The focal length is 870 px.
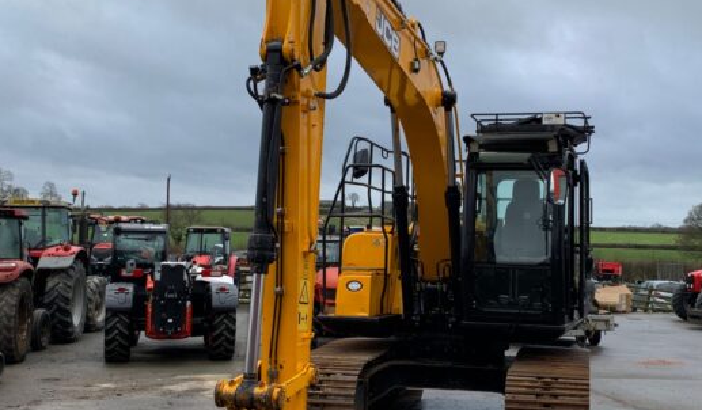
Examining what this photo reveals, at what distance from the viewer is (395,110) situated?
7.73 meters

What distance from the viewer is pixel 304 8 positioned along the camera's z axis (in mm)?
4941

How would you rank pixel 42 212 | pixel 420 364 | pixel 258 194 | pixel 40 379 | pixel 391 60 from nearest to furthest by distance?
pixel 258 194
pixel 391 60
pixel 420 364
pixel 40 379
pixel 42 212

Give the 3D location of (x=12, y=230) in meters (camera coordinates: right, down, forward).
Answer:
(-5.73, 0.42, 14.97)

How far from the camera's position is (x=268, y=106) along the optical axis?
4.55 meters

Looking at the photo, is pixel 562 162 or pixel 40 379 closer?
pixel 562 162

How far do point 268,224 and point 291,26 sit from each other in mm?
1112

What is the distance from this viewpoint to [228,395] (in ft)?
14.1

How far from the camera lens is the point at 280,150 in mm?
4716

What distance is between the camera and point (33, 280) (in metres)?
15.4

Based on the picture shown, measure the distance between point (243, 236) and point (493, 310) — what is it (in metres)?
31.6

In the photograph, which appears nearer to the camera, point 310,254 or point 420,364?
point 310,254

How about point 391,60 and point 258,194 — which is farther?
point 391,60

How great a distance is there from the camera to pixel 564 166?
311 inches

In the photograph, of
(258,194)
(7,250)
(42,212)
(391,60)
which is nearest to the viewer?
(258,194)

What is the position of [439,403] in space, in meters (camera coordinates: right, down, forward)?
(1.07, 2.40, 10.44)

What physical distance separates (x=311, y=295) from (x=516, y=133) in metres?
3.89

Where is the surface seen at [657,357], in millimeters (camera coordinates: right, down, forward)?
(5715, 2845, 15949)

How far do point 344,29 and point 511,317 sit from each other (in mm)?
3358

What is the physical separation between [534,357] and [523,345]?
37cm

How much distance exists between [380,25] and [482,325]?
2.99 m

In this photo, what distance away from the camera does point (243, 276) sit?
2898cm

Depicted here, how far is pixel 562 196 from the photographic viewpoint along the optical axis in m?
7.81
